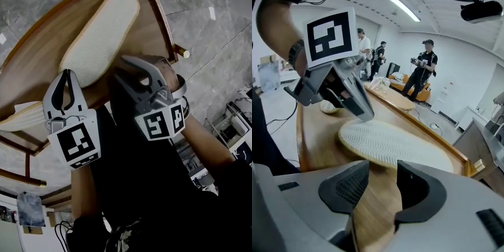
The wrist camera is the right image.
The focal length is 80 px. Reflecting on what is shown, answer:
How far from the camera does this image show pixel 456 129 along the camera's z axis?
6.258ft

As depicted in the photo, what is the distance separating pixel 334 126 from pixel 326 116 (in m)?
0.051

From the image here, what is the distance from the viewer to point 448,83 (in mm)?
1899

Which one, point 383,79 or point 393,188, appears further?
point 383,79

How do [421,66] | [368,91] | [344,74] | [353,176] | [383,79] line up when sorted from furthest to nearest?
[421,66], [383,79], [368,91], [344,74], [353,176]

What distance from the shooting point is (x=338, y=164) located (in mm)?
135

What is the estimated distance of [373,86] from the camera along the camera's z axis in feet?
3.781

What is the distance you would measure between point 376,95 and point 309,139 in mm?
292

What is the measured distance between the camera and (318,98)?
12.7 cm

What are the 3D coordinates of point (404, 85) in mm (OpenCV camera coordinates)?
(974, -1535, 2848)

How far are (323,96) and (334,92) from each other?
30mm

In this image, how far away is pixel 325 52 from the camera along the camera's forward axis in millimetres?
71

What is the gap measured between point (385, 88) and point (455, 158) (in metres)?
1.164

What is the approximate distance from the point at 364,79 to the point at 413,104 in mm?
2806

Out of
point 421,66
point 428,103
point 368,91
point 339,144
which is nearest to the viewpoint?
point 339,144

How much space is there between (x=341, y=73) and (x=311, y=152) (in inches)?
5.96

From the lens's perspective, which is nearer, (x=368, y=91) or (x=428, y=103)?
(x=368, y=91)

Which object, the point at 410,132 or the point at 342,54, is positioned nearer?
the point at 342,54

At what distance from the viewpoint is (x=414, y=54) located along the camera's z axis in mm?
2551

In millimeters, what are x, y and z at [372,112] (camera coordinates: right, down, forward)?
(-11, -27, 171)

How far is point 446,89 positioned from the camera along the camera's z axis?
1.985 m

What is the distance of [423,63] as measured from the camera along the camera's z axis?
1.293 m

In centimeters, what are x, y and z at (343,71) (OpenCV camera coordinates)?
(-5.1, -7.9, 10.3)
